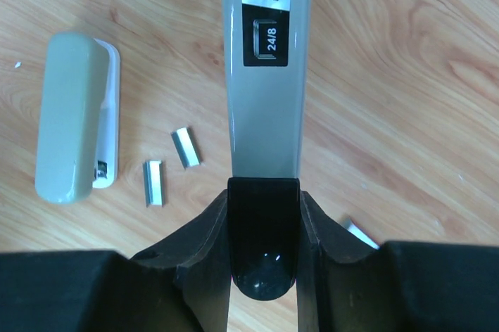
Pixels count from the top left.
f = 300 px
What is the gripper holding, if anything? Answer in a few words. A long grey and black stapler
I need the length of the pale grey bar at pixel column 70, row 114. around 10.1 cm
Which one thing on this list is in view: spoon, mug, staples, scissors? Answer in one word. Staples
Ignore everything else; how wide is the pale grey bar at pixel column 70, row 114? around 4.8 cm
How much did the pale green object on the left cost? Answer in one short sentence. The photo can't tell us its price.
